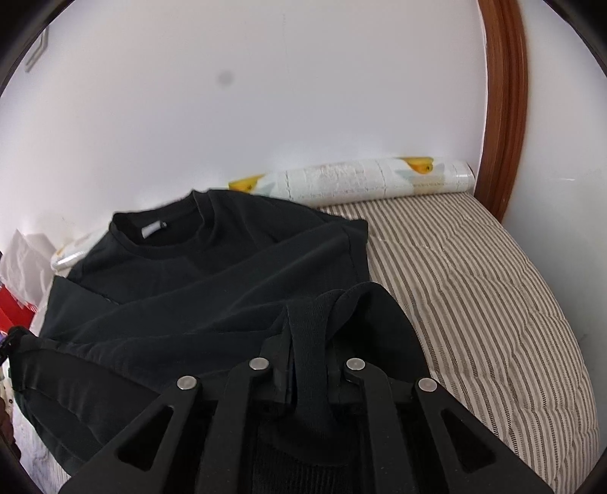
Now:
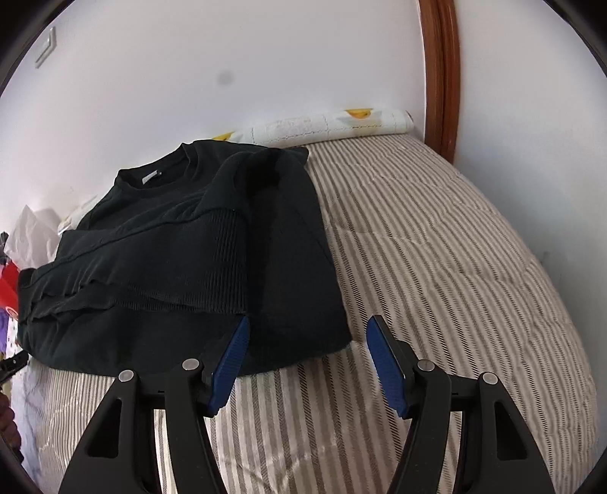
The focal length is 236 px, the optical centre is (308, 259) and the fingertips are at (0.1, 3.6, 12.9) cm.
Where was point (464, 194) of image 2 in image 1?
[537, 295]
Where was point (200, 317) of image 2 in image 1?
out of view
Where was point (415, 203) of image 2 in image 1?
[498, 317]
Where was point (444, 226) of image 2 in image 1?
[522, 351]
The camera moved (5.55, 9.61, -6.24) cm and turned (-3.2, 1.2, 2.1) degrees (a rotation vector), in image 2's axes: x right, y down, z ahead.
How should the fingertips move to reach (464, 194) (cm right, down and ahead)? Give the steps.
Match in image 1: (537, 295)
Lens distortion: too large to triangulate
Estimated depth ≈ 22.3 cm
Right of the camera ≈ 18.1 cm
Down from the camera ≈ -7.5 cm
Offset = (right, down, depth) - fingertips = (18.1, -7.5, 22.3) - (0.1, 3.6, 12.9) = (18.0, -11.1, 9.4) cm
Between the fingers? no
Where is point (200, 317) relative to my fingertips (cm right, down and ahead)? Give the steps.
Match in image 1: out of view, so can't triangulate
Estimated depth ≈ 14.9 cm
Right of the camera ≈ -7.6 cm
Down from the camera ≈ 4.0 cm
Offset = (right, down, depth) - fingertips = (-7.6, 4.0, 14.9) - (0.1, 3.6, 12.9) = (-7.7, 0.4, 2.0) cm
Between the fingers? no
